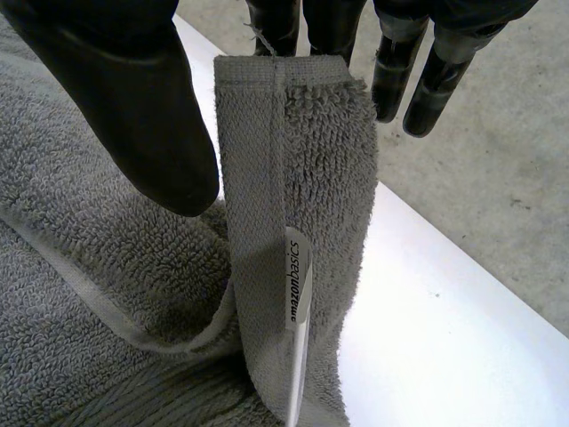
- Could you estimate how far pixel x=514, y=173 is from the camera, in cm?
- 51.3 centimeters from the camera.
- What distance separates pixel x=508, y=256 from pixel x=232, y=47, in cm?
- Close to 63.3 centimeters.
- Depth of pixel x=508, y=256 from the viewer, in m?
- Approximately 0.535 meters.
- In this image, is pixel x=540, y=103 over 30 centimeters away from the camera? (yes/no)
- yes
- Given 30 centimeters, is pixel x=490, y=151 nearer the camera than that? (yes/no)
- no
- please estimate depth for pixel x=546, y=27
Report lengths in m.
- Approximately 0.467 meters.
